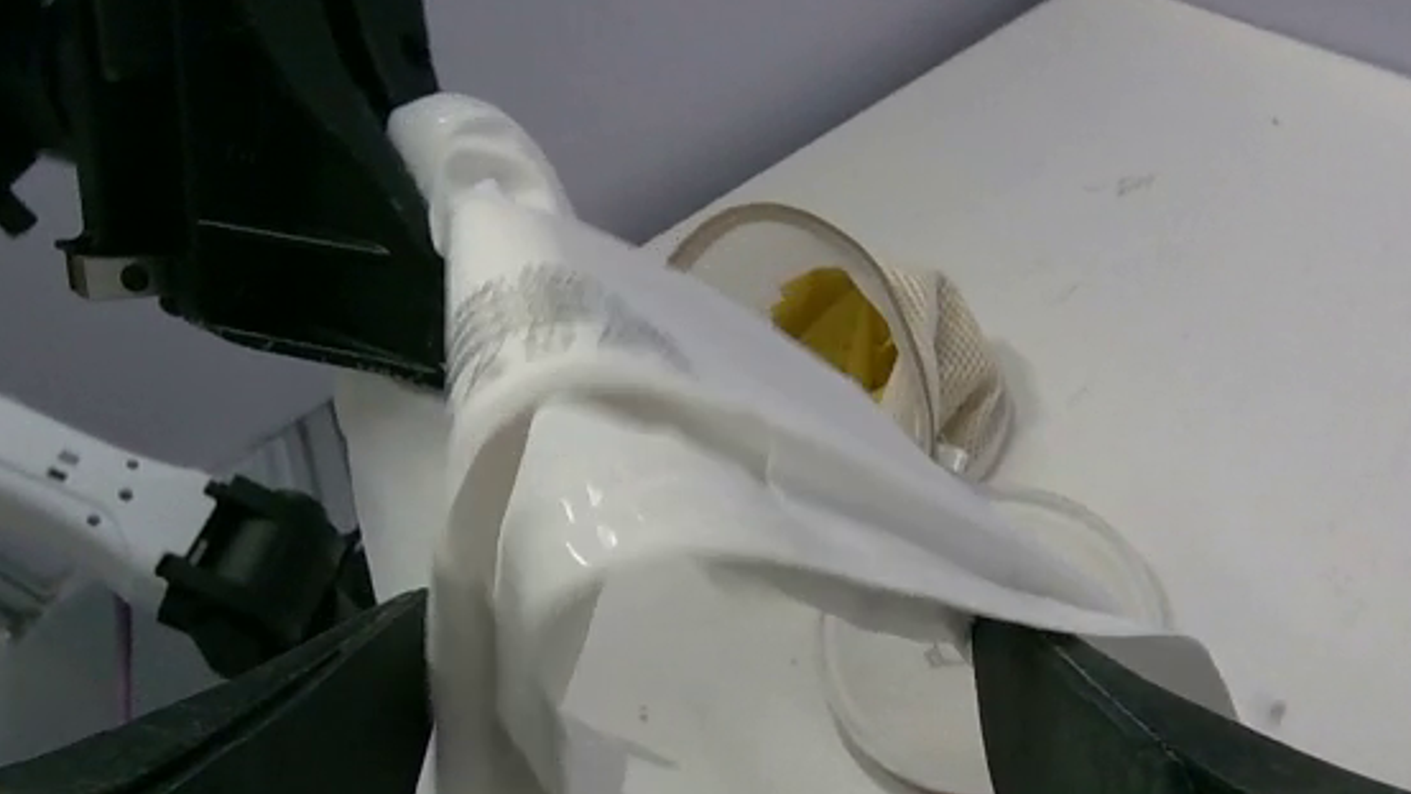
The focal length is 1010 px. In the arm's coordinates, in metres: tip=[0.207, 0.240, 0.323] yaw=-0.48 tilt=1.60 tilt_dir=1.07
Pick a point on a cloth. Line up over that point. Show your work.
Cloth: at (644, 471)
Where the gripper would land: (704, 615)
Gap right in the picture ~ 0.007 m (measured in the arm's xy plane; from this camera angle, the point appears left of the landing spot)
Gap up in the picture ~ -0.003 m
Picture right, in the arm's axes = (cos(yaw), sin(yaw)) = (cos(-0.48), sin(-0.48)) = (0.887, -0.462)
Picture up, in the arm's axes = (-sin(yaw), cos(yaw)) = (0.462, 0.887)
Move = gap right * picture right + gap up * picture up = 0.007 * (0.887, -0.462) + (-0.003) * (0.462, 0.887) = (0.005, -0.006) m
Target = tip + move = (0.207, 0.240) + (0.005, -0.006) = (0.212, 0.234) m
Distance to move = sqrt(0.005**2 + (-0.006)**2) = 0.008 m
Lined up to begin with (within 0.02 m)? 0.008 < 0.02, so yes
